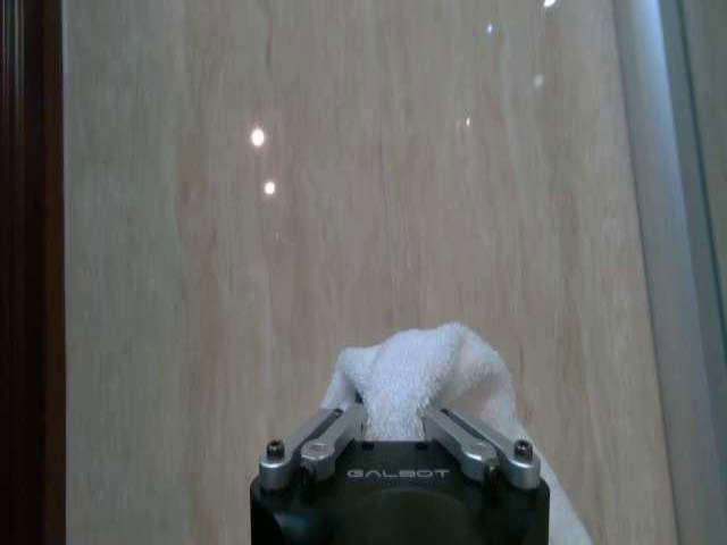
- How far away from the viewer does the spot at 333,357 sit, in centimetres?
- 29 centimetres
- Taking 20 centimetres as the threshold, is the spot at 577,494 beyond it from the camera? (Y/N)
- Y
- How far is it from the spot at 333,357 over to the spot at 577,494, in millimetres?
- 219 millimetres
